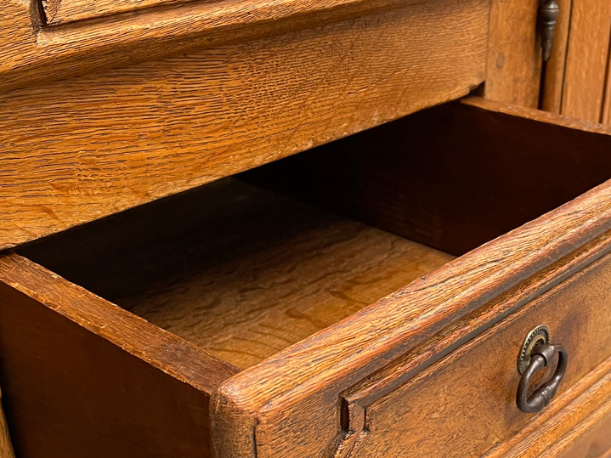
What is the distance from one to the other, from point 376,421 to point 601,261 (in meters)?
0.24

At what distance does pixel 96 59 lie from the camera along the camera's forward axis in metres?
0.55

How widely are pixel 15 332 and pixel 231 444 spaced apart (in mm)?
191

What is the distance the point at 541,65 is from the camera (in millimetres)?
938

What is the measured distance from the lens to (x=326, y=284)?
836 millimetres

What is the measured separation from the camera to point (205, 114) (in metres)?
0.64

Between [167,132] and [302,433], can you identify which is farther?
[167,132]

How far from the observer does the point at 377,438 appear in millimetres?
508

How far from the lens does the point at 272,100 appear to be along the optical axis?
0.68 metres

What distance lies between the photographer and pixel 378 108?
76cm

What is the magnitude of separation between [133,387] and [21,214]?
0.15m

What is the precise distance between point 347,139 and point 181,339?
0.53 m

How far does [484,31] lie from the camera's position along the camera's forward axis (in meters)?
0.84

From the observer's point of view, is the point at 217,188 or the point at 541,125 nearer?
the point at 541,125

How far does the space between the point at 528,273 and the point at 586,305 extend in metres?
0.12

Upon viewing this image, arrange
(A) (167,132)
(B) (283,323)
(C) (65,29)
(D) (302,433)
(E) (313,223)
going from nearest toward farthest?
(D) (302,433) → (C) (65,29) → (A) (167,132) → (B) (283,323) → (E) (313,223)

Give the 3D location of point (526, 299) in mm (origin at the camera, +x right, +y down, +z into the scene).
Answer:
(136, 43, 574)

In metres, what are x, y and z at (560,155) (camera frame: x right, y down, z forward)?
(0.21, -0.06, 0.77)

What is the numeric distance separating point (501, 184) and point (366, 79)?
175mm

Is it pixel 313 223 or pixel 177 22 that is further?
pixel 313 223

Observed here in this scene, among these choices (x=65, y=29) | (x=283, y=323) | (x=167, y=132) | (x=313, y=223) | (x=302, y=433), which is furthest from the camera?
(x=313, y=223)

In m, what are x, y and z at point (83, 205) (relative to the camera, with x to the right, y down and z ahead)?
(-0.13, -0.01, 0.60)

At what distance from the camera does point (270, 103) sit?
68 centimetres
